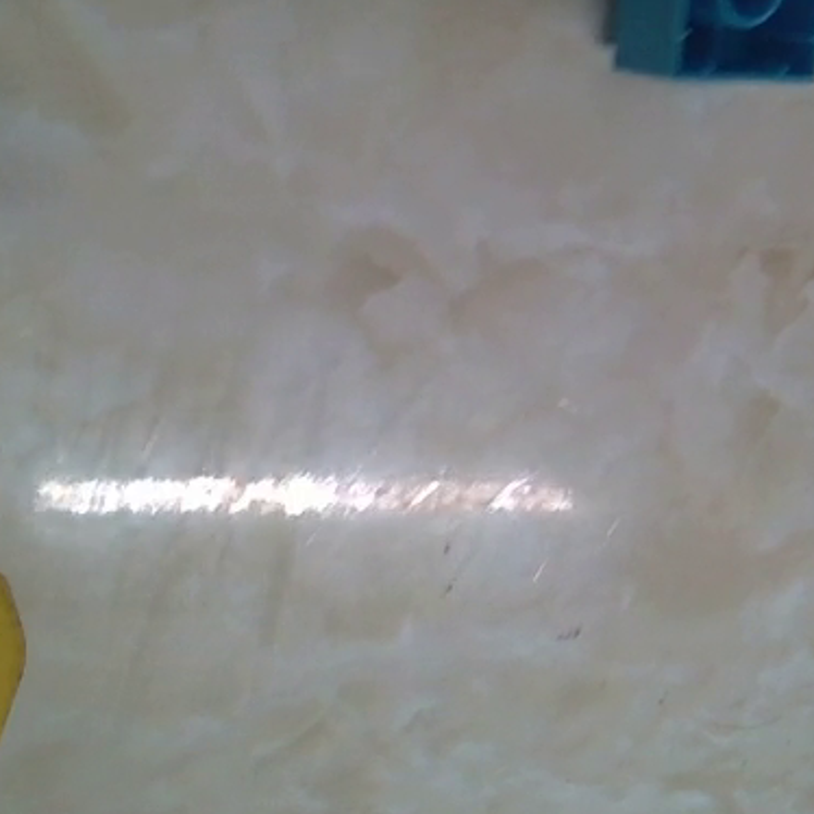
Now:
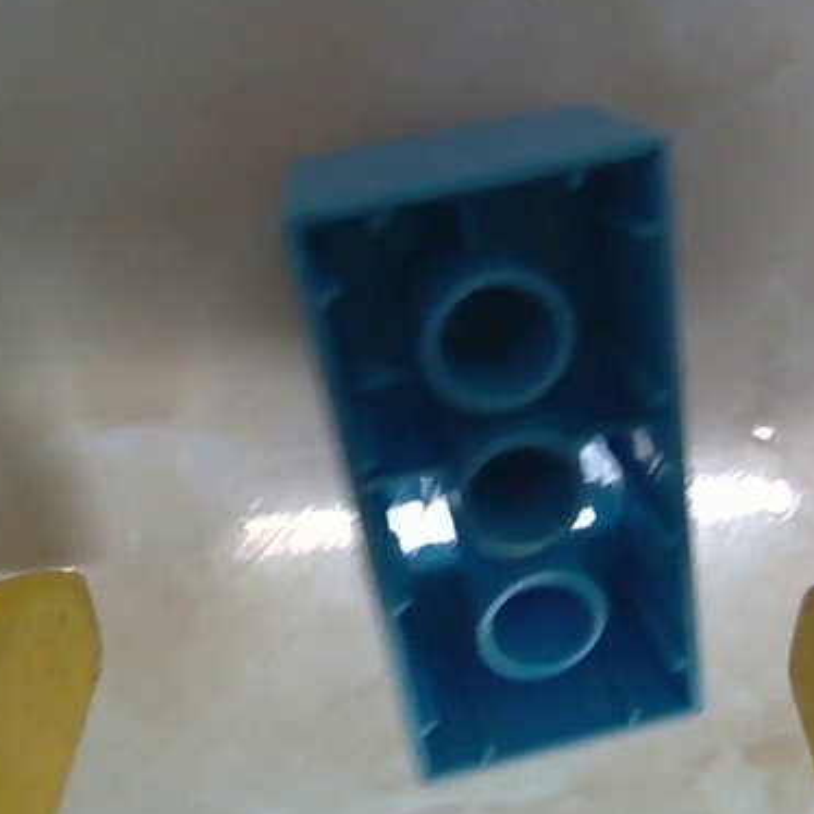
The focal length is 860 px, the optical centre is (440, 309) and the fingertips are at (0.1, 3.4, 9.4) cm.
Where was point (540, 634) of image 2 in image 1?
[744, 3]
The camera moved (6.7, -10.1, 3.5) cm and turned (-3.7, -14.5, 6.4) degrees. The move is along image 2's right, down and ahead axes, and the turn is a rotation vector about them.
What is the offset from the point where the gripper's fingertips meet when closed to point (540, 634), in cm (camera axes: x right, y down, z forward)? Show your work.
In image 1: (744, 3)
Lens distortion: small
Without the rotation = (744, 3) rotated by (3.7, 14.5, -6.4) degrees = (985, -158)
Disparity in y = -158 − 634 = -792 px
Pixels from centre = -158 − 309 = -467 px
Depth = (focal length × move down − pixels from centre × move ahead) ÷ disparity = (860 × (-10.1) − (-467) × 3.5) ÷ (-792) = (-8686 − (-1634.5)) ÷ (-792) = -7051.5 ÷ (-792) = 8.9 cm
Right of the camera = (x − centre x) × depth ÷ focal length = (540 − 440) × 8.9 ÷ 860 = 1.0 cm
Down from the camera = (y − centre y) × depth ÷ focal length = (634 − 309) × 8.9 ÷ 860 = 3.4 cm
Offset = (right, down, depth) − fingertips = (1.0, 3.4, 8.9) − (0.1, 3.4, 9.4) = (0.9, 0.0, -0.5) cm
Between the fingers? yes
